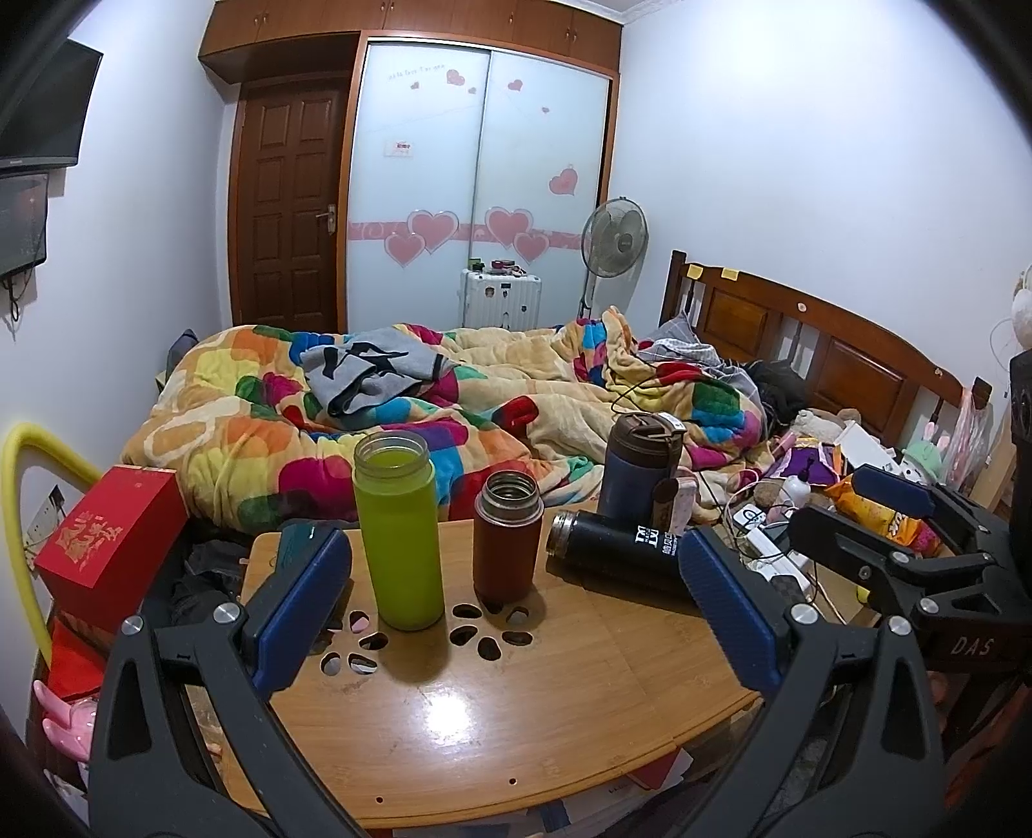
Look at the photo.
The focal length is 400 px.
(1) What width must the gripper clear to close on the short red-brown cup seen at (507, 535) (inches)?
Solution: 2.3 in.
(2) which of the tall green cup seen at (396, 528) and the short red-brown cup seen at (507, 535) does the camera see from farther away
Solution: The short red-brown cup.
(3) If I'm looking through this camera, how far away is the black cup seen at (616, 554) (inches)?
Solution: 14.8 in.
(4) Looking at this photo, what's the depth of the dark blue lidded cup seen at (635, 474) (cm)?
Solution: 39.6 cm.
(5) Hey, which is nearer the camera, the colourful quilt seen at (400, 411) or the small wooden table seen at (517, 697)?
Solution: The small wooden table.
